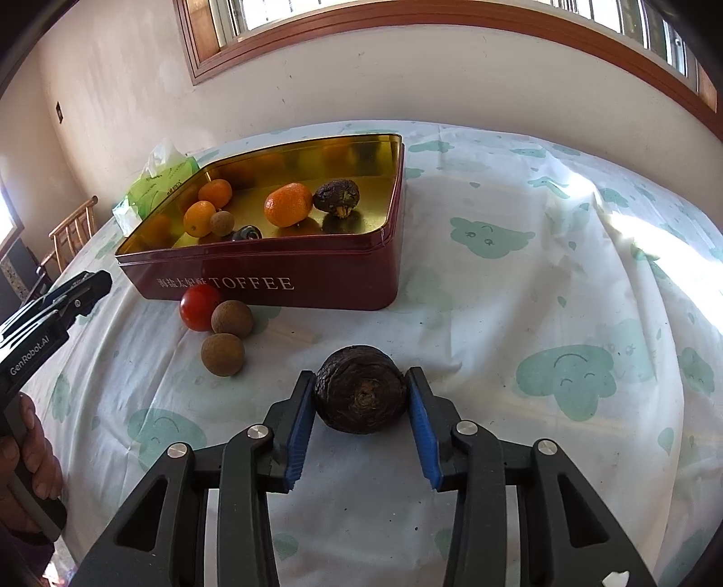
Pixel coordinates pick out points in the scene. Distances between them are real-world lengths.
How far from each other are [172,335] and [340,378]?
14.1 cm

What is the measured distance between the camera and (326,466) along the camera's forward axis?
0.104m

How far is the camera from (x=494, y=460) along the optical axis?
6.1 cm

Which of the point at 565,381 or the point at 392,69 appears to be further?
the point at 392,69

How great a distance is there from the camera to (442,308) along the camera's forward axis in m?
0.151

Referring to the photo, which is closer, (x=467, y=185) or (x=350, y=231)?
(x=350, y=231)

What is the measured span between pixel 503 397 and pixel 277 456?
101 millimetres

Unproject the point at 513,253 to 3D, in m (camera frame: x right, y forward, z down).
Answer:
(0.106, 0.169, -0.037)

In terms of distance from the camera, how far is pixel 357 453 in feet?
0.350

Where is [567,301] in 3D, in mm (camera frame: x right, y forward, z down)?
(132, 141, -4)

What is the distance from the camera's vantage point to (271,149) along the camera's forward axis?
0.255 metres

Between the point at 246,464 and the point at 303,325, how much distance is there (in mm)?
100

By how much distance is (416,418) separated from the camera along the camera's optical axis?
0.095 meters

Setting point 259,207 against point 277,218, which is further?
point 259,207

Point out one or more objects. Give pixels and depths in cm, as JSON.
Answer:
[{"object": "tissue pack", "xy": [154, 181], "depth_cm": 28.0}, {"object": "small dark fruit", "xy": [246, 233], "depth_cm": 19.2}, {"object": "tin", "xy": [271, 271], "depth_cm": 14.5}]

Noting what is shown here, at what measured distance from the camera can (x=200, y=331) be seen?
0.164 m

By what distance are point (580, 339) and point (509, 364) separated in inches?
2.15

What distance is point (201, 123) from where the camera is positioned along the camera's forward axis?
67.3cm
